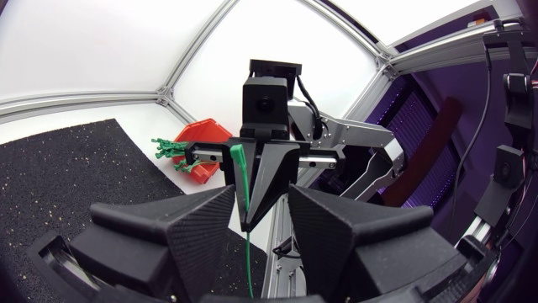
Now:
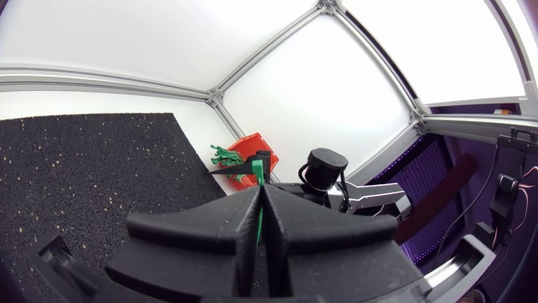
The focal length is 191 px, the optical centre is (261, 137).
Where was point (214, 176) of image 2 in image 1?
[165, 172]
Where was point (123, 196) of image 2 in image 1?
[62, 208]
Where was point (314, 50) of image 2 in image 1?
[254, 19]
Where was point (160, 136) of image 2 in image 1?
[101, 143]
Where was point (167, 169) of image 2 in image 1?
[108, 174]
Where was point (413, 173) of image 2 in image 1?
[398, 129]
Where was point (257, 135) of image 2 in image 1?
[210, 120]
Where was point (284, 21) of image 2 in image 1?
[216, 0]
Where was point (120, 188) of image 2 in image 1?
[59, 201]
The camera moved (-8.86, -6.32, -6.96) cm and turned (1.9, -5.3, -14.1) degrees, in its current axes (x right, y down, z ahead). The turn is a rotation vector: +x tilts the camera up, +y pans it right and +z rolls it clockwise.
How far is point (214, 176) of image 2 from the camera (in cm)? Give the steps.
Match in image 1: (165, 172)
Lens distortion: too large to triangulate
Estimated depth ≈ 56.2 cm
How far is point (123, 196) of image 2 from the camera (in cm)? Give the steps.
Match in image 1: (62, 208)
Lens distortion: too large to triangulate
Estimated depth ≈ 26.0 cm
